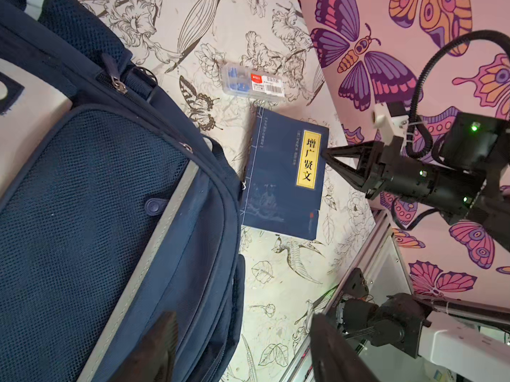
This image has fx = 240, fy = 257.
Relative to the navy book, does the gripper go toward or away from it when sliding slightly right in the camera's view? Answer: Toward.
Relative to the gripper in the camera image, which side does the navy book occupy, left or right? Answer: Right.
